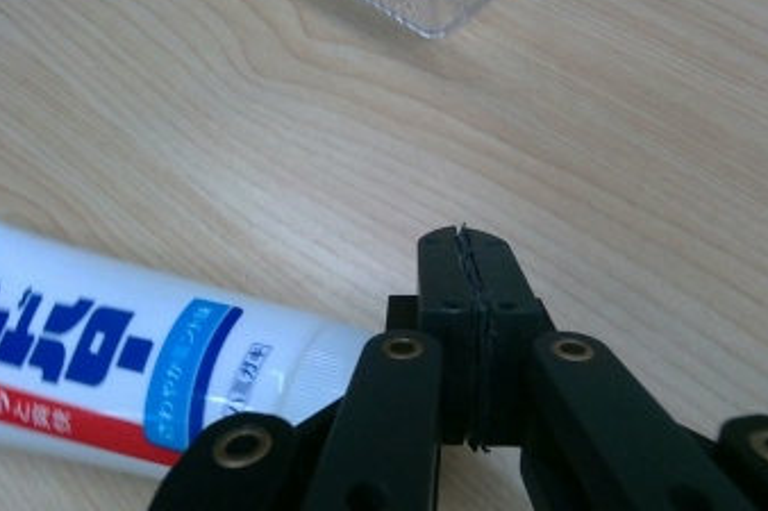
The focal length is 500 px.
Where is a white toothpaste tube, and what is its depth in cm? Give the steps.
Location: (101, 355)
Opposite edges: (107, 464), (163, 274)
Size in the image = sqrt((163 - 107)^2 + (464 - 274)^2) = 198 px
Physical size ≈ 4.7 cm
Depth = focal length * physical size / size in the image = 500 * 4.7 / 198 = 11.9 cm
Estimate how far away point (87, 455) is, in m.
0.117
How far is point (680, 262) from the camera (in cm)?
14.0
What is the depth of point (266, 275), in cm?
14.5
